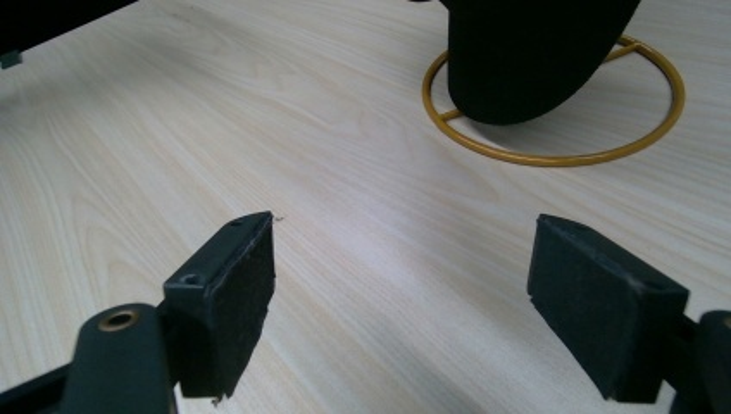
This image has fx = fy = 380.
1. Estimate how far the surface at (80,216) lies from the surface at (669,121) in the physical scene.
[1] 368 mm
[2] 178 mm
[1] 368 mm
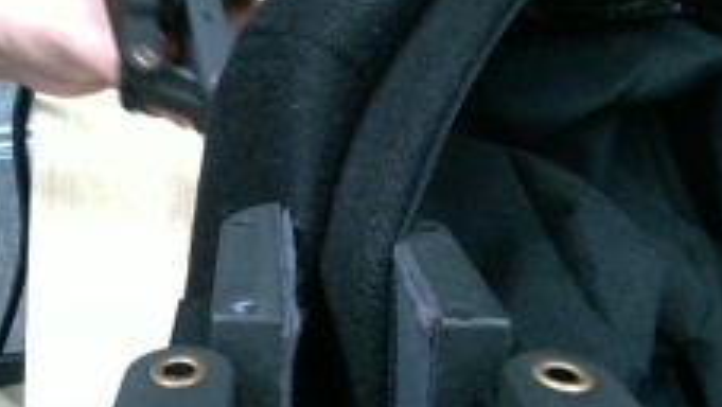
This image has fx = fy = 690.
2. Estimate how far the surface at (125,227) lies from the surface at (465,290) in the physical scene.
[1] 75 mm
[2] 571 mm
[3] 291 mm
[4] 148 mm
[3] 291 mm
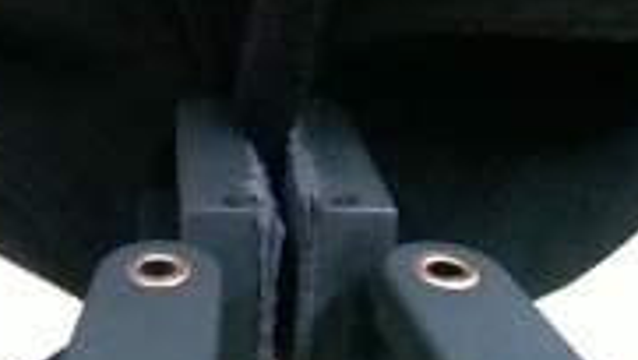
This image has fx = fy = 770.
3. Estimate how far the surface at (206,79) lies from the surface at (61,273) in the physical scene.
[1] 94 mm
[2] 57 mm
[2] 57 mm
